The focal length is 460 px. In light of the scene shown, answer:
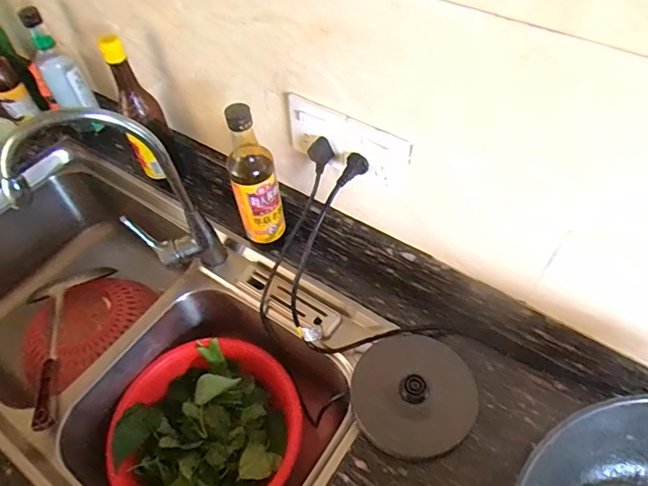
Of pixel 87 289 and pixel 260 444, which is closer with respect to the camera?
pixel 260 444

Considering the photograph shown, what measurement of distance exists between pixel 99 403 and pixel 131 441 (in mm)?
75

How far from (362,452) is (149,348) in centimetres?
38.6

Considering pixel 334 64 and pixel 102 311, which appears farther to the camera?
pixel 102 311

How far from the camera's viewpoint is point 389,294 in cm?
69.8

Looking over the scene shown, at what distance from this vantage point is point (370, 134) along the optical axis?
559 mm

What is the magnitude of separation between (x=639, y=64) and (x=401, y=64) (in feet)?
0.67

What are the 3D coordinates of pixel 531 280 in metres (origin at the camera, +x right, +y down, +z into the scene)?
(0.256, 0.046, 0.569)

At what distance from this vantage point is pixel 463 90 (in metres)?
0.45

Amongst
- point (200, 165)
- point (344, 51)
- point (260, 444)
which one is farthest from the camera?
point (200, 165)

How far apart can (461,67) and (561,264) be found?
0.25 metres

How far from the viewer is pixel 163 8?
0.62 m

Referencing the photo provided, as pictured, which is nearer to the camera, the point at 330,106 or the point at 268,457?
the point at 330,106

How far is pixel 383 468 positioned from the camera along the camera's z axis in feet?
1.80

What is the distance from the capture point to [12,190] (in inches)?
21.97

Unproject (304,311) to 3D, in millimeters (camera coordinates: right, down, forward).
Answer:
(-29, 102, 693)

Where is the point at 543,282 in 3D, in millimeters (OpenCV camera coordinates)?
(265, 48, 556)

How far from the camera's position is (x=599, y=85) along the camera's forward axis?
376mm

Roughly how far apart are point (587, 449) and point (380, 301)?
0.32m

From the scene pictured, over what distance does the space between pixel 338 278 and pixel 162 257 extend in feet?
0.90

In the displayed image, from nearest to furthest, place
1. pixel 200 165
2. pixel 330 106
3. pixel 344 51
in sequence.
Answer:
pixel 344 51 < pixel 330 106 < pixel 200 165

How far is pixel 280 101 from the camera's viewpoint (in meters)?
0.63

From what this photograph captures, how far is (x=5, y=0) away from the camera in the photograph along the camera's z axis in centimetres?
94.1
